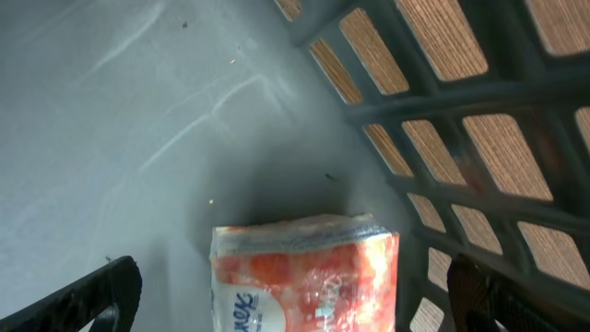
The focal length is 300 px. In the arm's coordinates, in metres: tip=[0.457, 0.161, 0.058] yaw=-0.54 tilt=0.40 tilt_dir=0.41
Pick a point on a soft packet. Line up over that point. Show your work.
Soft packet: at (304, 271)
Where the gripper would land: (289, 265)
Error right in the image: about 0.005 m
Error up in the image: about -0.003 m
Image right, in the arm's axes = (cos(yaw), sin(yaw)) = (cos(-0.54), sin(-0.54)) = (0.858, -0.514)
Image up, in the arm's axes = (-sin(yaw), cos(yaw)) = (0.514, 0.858)
Move = error right * image right + error up * image up = 0.005 * (0.858, -0.514) + (-0.003) * (0.514, 0.858) = (0.003, -0.005) m
Goal = tip + move = (0.457, 0.161) + (0.003, -0.005) = (0.460, 0.156) m
Length of the move = sqrt(0.003^2 + (-0.005)^2) = 0.006 m
Lined up already (within 0.02 m)? 0.006 < 0.02, so yes
